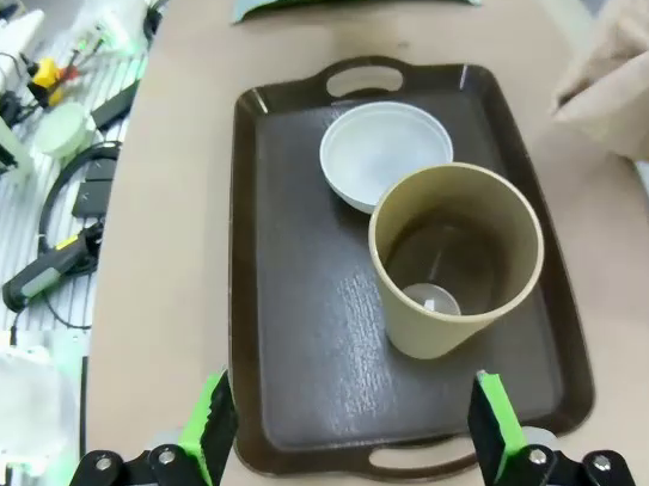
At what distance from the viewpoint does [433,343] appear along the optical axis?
24.9cm

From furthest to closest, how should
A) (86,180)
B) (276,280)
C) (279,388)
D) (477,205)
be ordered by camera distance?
1. (86,180)
2. (276,280)
3. (279,388)
4. (477,205)

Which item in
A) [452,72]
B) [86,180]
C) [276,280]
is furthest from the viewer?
[86,180]

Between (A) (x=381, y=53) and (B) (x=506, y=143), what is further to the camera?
(A) (x=381, y=53)

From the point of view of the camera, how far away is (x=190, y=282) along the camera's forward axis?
0.395 meters

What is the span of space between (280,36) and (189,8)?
0.203 metres

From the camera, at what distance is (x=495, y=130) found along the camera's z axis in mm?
415

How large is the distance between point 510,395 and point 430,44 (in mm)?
416

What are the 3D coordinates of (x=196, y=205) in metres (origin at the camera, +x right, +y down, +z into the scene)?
(-0.131, -0.038, 0.432)

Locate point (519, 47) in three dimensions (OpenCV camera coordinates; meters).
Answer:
(0.247, -0.256, 0.481)

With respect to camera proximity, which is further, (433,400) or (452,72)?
(452,72)

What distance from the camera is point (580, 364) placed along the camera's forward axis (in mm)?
298

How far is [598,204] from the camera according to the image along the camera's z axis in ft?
1.220

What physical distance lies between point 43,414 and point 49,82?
2.153 ft

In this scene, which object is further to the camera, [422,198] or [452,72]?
[452,72]

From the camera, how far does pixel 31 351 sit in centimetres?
50.6

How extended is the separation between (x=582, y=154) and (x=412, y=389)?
0.304m

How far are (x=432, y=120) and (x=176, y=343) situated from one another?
12.01 inches

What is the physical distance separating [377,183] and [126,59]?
712 mm

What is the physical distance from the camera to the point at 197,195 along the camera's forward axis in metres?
0.437

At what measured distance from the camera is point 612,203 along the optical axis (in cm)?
37.0

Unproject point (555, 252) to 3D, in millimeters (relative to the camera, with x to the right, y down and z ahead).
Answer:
(198, 7, 337)

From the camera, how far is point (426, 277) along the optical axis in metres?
0.341
